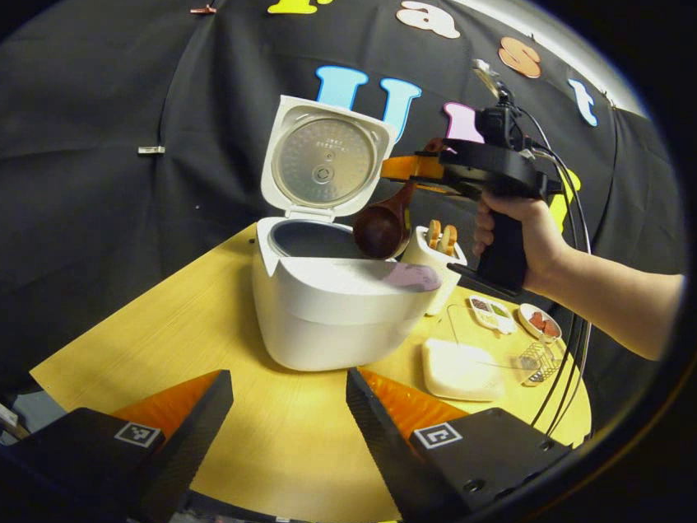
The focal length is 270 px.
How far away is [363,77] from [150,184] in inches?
32.01

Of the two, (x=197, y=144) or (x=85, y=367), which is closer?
(x=85, y=367)

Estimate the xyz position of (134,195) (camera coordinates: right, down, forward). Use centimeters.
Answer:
(-66.9, -24.5, 60.9)

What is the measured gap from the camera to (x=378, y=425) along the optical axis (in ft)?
0.319

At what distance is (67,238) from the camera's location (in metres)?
0.399

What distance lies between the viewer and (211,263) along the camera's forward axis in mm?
552

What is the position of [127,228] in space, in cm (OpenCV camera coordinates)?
(-70.4, -12.2, 62.1)

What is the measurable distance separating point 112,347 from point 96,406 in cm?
12.0

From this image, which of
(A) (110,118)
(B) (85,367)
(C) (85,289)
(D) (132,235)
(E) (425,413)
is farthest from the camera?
(D) (132,235)

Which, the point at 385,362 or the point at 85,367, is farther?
the point at 385,362

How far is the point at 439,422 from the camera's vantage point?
91mm

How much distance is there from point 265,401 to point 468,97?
3.365ft

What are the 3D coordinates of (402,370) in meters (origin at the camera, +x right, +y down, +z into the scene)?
(0.106, 0.216, 0.428)

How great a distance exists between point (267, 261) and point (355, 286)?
14.3 centimetres

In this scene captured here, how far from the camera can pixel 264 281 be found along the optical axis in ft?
1.125

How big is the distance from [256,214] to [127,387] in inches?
28.03

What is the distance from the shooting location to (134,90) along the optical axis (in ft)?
1.338

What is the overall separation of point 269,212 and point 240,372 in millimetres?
620

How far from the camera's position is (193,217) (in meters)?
0.795

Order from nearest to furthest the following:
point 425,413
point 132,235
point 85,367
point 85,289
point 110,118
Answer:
point 425,413
point 85,367
point 110,118
point 85,289
point 132,235

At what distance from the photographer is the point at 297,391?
328 mm

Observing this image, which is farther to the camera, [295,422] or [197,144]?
[197,144]

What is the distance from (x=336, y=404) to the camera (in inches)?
12.82
